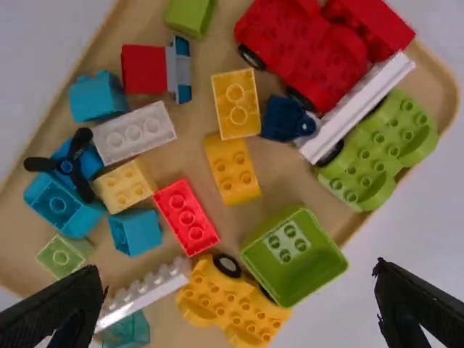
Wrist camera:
[request] For the tray near (134, 22) to come late in a sideways sweep across the picture, which side should the sweep start on, right or left?
[reply] Right.
[request] If you stood in front of the camera, facing it, which way, left or right, would you turn your head to look straight at the tray near (134, 22)?
[reply] Right.
